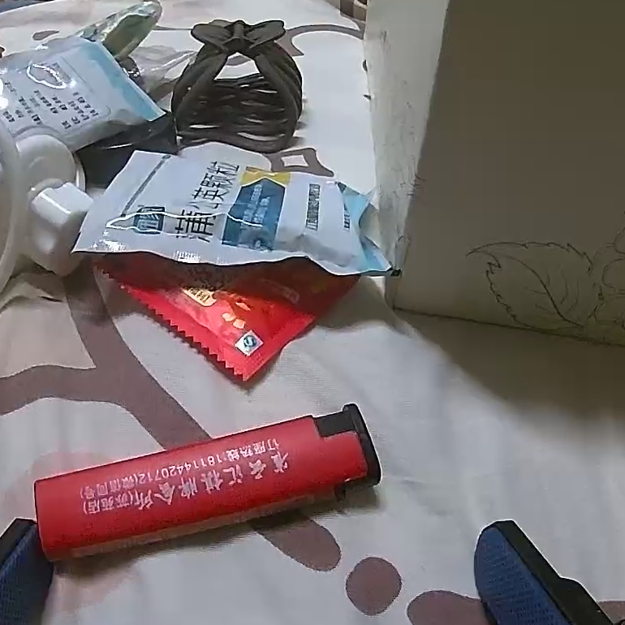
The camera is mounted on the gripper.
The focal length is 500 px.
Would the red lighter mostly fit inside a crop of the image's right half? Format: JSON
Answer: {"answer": "no"}
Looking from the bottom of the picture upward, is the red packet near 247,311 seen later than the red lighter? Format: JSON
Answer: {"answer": "yes"}
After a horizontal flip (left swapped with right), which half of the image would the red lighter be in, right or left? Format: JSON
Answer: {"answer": "right"}
